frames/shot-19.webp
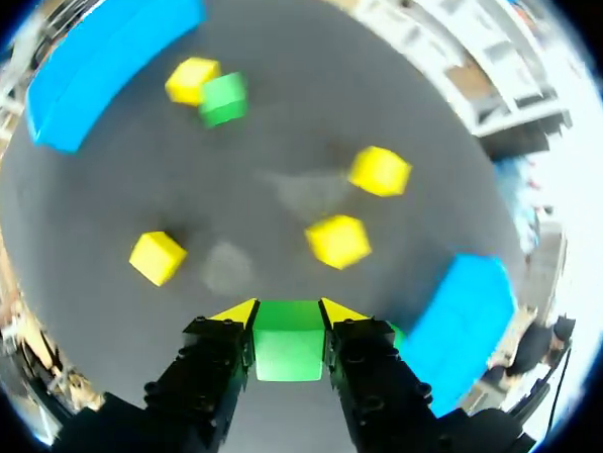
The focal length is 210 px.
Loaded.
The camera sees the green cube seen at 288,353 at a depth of 9 cm.
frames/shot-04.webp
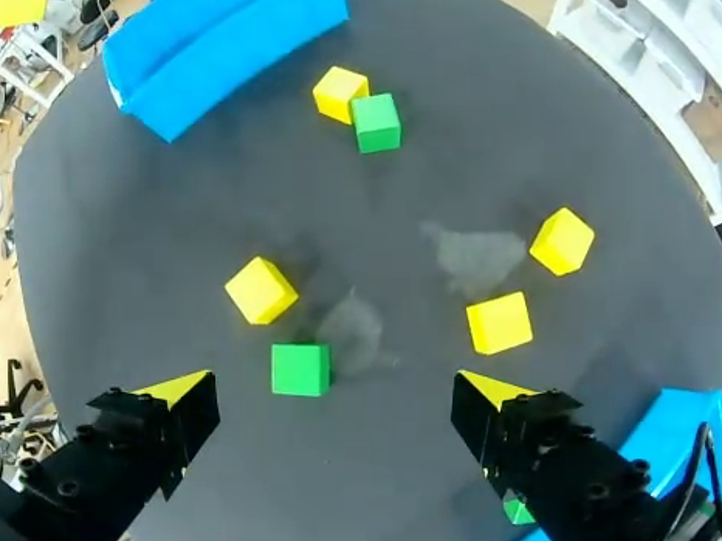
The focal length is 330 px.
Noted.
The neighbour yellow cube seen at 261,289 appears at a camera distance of 19 cm.
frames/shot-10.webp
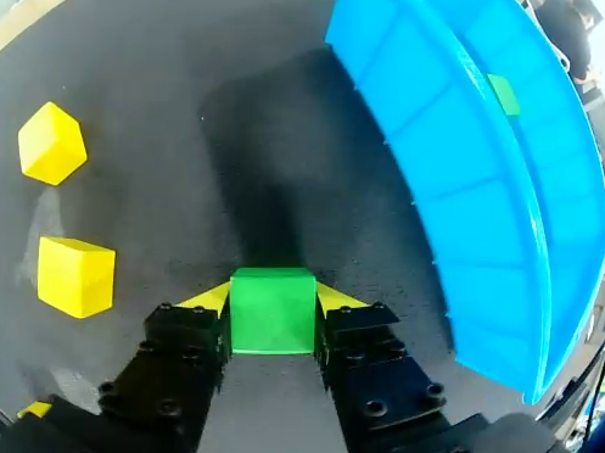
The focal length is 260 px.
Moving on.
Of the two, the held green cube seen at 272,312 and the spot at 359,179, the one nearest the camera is the held green cube seen at 272,312.
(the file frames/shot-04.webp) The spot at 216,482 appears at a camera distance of 20 cm.
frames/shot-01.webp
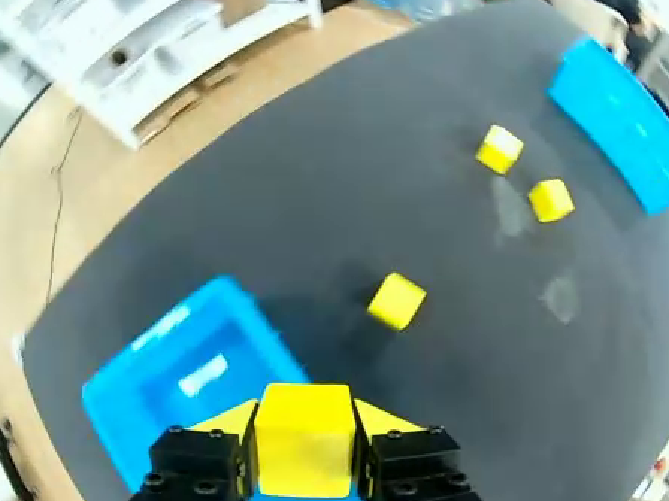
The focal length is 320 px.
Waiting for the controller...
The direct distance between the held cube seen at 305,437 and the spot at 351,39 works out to 171 cm.
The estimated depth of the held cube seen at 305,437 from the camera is 9 cm.
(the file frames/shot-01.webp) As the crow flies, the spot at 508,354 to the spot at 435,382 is 7 cm.
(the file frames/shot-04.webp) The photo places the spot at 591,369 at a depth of 18 cm.
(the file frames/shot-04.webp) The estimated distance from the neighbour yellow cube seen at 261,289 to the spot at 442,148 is 16 cm.
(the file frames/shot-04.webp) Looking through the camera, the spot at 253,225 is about 23 cm away.
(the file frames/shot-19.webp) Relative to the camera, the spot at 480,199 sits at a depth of 22 cm.
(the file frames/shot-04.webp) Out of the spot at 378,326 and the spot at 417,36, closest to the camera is the spot at 378,326.
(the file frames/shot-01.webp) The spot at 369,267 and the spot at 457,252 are 8 cm apart.
